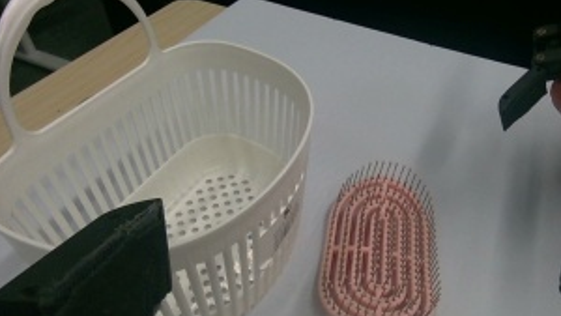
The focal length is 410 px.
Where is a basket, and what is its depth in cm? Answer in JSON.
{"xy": [146, 178], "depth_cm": 25.9}
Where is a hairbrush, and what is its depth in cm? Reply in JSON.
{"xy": [382, 251], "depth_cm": 26.6}
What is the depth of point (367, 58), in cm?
45.5
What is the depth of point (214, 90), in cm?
27.4
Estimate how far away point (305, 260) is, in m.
0.271
